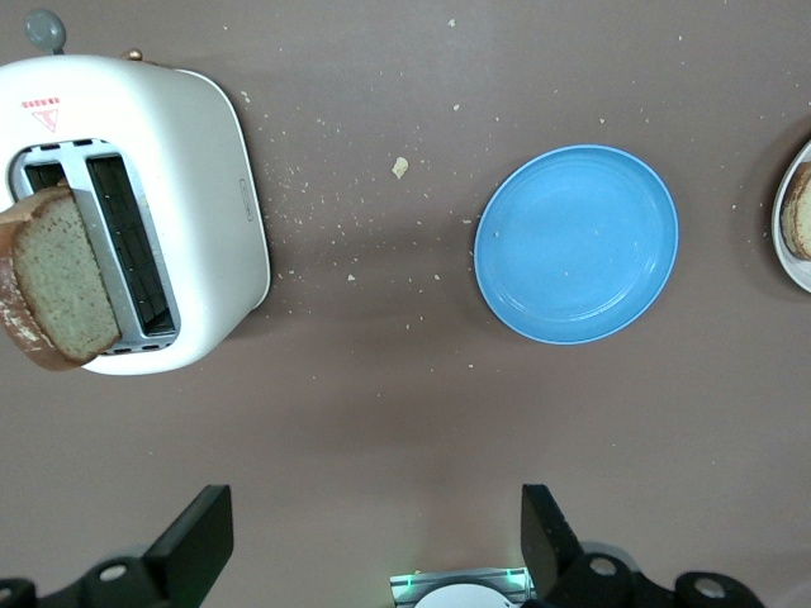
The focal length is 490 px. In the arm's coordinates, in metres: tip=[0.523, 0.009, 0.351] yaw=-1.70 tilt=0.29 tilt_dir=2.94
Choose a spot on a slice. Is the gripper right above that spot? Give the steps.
Slice: at (57, 316)
Where the gripper would land: (406, 239)
Error right in the picture: about -0.210 m
Error up in the picture: about 0.007 m, ignoring height (the point only appears below the landing spot because of the viewpoint)
Picture right, in the arm's axes = (cos(yaw), sin(yaw)) = (cos(-1.70), sin(-1.70)) = (-0.129, -0.992)
Picture up, in the arm's axes = (-sin(yaw), cos(yaw)) = (0.992, -0.129)
Move = error right * picture right + error up * picture up = -0.210 * (-0.129, -0.992) + 0.007 * (0.992, -0.129) = (0.034, 0.207) m
Goal = tip + move = (0.523, 0.009) + (0.034, 0.207) = (0.557, 0.216) m
Distance to move = sqrt(0.034^2 + 0.207^2) = 0.210 m
Lined up (within 0.02 m)? 0.210 >= 0.02, so no
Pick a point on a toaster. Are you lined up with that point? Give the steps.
Toaster: at (145, 142)
Where the gripper would land: (406, 239)
Error right in the picture: about -0.163 m
Error up in the picture: about 0.105 m
Picture right, in the arm's axes = (cos(yaw), sin(yaw)) = (cos(-1.70), sin(-1.70)) = (-0.129, -0.992)
Picture up, in the arm's axes = (-sin(yaw), cos(yaw)) = (0.992, -0.129)
Move = error right * picture right + error up * picture up = -0.163 * (-0.129, -0.992) + 0.105 * (0.992, -0.129) = (0.125, 0.148) m
Goal = tip + move = (0.523, 0.009) + (0.125, 0.148) = (0.648, 0.157) m
Distance to move = sqrt(0.125^2 + 0.148^2) = 0.194 m
Lined up (within 0.02 m)? 0.194 >= 0.02, so no
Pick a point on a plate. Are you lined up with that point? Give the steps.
Plate: at (575, 247)
Where the gripper would land: (406, 239)
Error right in the picture: about 0.171 m
Error up in the picture: about -0.010 m
Picture right, in the arm's axes = (cos(yaw), sin(yaw)) = (cos(-1.70), sin(-1.70)) = (-0.129, -0.992)
Picture up, in the arm's axes = (-sin(yaw), cos(yaw)) = (0.992, -0.129)
Move = error right * picture right + error up * picture up = 0.171 * (-0.129, -0.992) + (-0.010) * (0.992, -0.129) = (-0.032, -0.168) m
Goal = tip + move = (0.523, 0.009) + (-0.032, -0.168) = (0.491, -0.159) m
Distance to move = sqrt((-0.032)^2 + (-0.168)^2) = 0.171 m
Lined up (within 0.02 m)? 0.171 >= 0.02, so no
